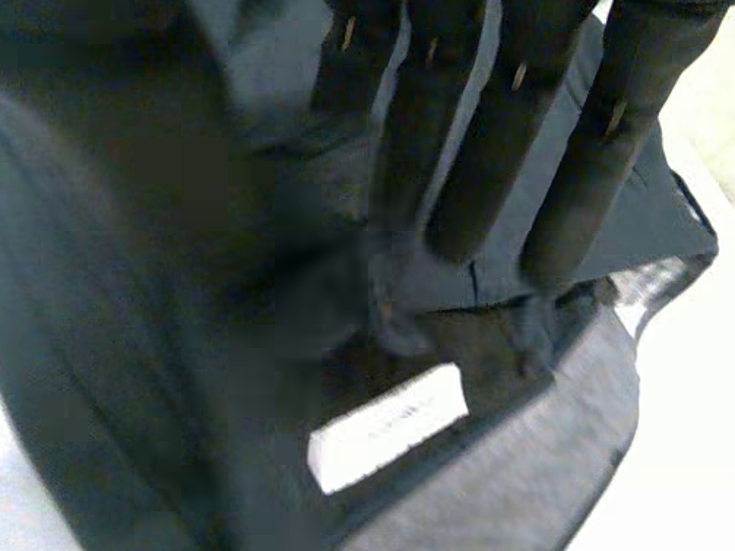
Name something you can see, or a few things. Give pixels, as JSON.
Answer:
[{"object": "white label", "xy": [386, 427]}]

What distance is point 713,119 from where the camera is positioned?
659mm

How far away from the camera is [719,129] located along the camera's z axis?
0.653 m

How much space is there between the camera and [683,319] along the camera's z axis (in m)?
0.372

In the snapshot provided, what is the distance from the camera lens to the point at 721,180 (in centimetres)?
65.1

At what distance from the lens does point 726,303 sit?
1.458 feet
